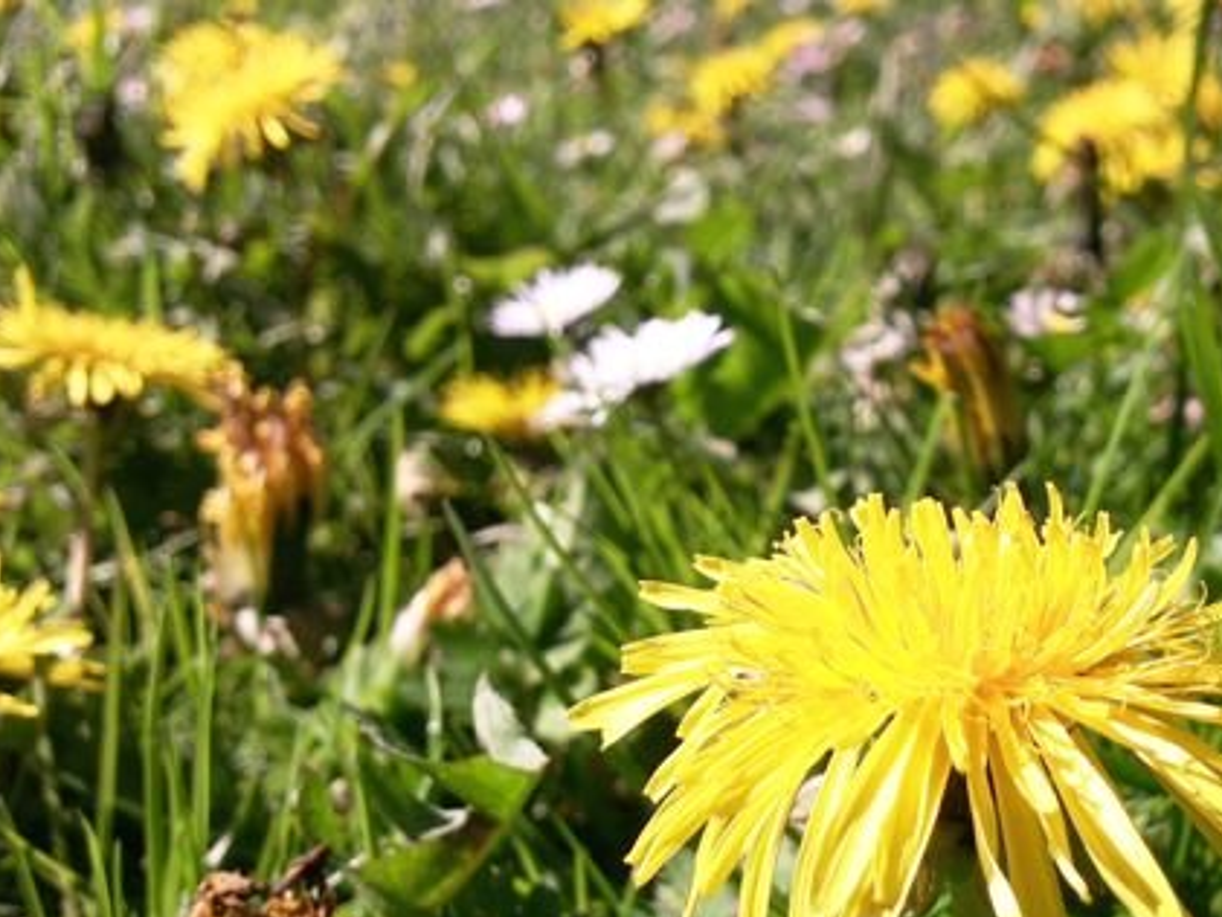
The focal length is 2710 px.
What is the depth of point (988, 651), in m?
0.178
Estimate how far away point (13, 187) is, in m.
0.359
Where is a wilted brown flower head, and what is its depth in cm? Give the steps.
Pixel: (259, 483)
Endpoints: (236, 602), (274, 390)
Span in pixels = sqrt((274 - 236)^2 + (602 - 390)^2) = 215 px
Real span ≈ 2.3 cm
Depth = focal length * real span / span in pixels = 2710 * 2.3 / 215 = 29.0 cm
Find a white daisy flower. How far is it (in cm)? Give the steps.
Pixel: (642, 358)
Endpoints: (567, 384), (730, 329)
Span in pixels = sqrt((730 - 567)^2 + (384 - 329)^2) = 172 px
Real span ≈ 1.8 cm
Depth = focal length * real span / span in pixels = 2710 * 1.8 / 172 = 28.4 cm
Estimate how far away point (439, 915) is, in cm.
21.6
